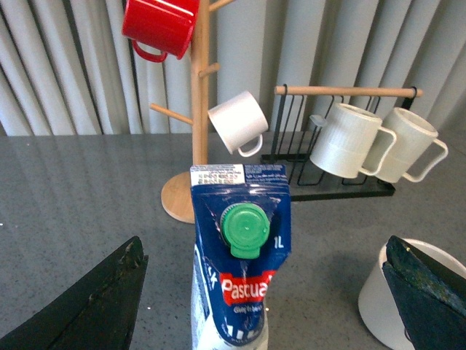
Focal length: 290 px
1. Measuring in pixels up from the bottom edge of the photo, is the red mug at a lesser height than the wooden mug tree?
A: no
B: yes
A
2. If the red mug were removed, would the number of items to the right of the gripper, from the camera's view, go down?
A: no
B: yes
A
